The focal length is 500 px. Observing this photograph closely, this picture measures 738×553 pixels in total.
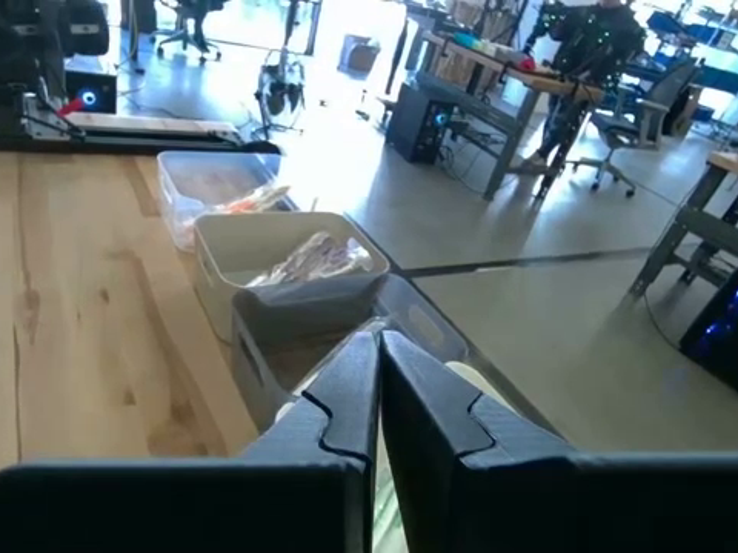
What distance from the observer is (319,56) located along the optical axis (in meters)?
5.18

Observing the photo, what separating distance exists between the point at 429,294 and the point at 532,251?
3.349 feet

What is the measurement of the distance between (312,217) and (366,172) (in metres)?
2.87

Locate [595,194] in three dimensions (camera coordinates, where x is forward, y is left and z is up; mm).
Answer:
(4309, -1908, 696)

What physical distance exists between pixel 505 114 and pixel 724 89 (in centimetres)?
326.4

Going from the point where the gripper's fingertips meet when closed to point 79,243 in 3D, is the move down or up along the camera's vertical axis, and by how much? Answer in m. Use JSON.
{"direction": "up", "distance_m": 0.057}

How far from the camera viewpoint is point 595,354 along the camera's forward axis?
2.29m

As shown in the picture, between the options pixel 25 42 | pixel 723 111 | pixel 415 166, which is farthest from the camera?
pixel 723 111

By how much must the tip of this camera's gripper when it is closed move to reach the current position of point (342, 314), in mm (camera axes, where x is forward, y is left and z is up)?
(451, 35, -25)

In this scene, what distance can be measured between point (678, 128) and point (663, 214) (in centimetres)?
92.6

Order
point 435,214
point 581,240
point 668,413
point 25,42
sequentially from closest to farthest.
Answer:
point 25,42 → point 668,413 → point 435,214 → point 581,240

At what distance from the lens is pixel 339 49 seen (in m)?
5.18

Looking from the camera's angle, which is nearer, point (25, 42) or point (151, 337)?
point (151, 337)

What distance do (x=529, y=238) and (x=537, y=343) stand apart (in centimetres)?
112.8

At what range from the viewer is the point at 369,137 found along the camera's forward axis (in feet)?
13.44

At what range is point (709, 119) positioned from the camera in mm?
5491

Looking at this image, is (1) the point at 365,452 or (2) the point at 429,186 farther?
(2) the point at 429,186

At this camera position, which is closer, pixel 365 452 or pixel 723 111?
pixel 365 452

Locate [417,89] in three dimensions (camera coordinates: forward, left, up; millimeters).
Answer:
(3714, -355, 1387)

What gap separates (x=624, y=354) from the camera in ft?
7.74

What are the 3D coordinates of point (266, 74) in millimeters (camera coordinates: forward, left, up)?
(3427, 715, 1411)

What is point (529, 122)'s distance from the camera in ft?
11.46

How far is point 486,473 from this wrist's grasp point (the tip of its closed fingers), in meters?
0.06

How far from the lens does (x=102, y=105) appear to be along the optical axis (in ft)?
7.40

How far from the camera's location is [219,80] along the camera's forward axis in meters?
4.09

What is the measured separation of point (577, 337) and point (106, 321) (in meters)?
2.26

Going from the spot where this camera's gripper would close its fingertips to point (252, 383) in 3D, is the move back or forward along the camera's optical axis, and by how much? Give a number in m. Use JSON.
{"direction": "forward", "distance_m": 0.306}
